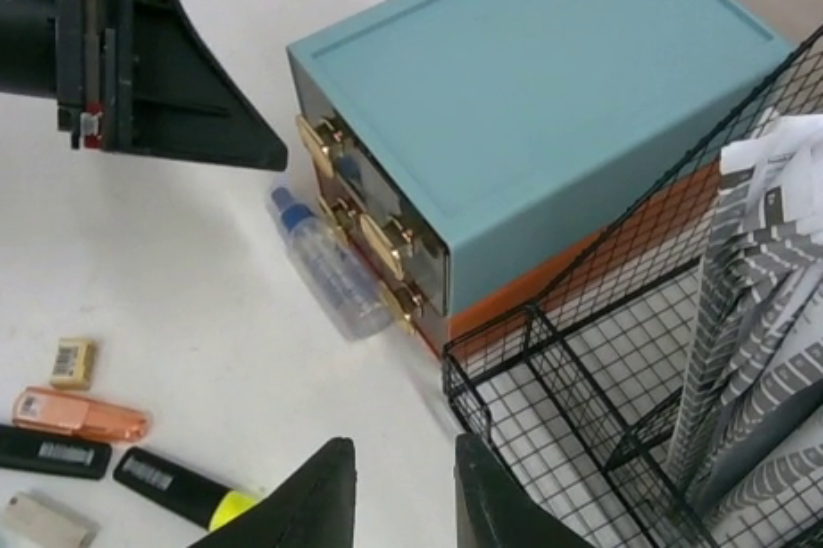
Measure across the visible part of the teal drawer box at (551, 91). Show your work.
Actual size ≈ 24.3 cm
Endpoints: (347, 193), (732, 1)
Apparent size = √((732 − 347)² + (193 − 1)²) = 430 px
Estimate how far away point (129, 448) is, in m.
0.43
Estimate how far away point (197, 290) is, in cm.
48.9
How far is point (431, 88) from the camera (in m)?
0.37
